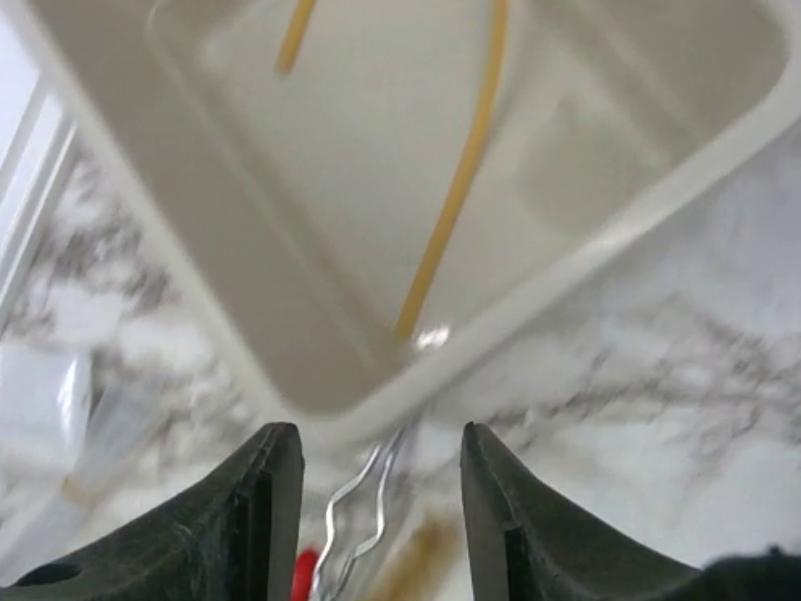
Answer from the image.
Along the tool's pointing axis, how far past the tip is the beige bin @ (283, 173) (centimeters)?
About 24.9 cm
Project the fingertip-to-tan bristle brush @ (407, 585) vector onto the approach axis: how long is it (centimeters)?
About 6.0 cm
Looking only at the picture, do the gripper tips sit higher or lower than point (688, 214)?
Lower
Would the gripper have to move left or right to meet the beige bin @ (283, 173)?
Left
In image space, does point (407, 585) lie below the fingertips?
Yes
